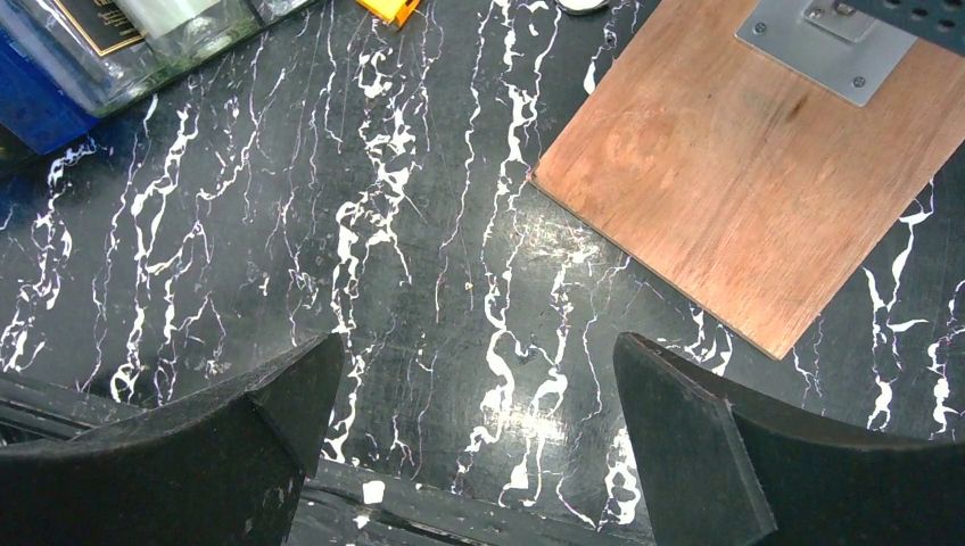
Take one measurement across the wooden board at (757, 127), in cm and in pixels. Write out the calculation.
Physical span: about 21.9 cm
Opposite edges: (637, 35), (888, 228)
Span in the image = sqrt((888 - 637)^2 + (228 - 35)^2) = 317 px
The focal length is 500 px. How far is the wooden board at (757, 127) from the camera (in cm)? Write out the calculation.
Distance from the camera = focal length * physical span / span in the image = 500 * 21.9 / 317 = 34.5 cm
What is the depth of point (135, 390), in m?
0.451
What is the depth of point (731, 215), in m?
0.346
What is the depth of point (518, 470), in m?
0.377
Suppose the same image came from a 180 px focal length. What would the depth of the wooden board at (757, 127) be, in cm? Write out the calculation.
Distance from the camera = focal length * physical span / span in the image = 180 * 21.9 / 317 = 12.4 cm
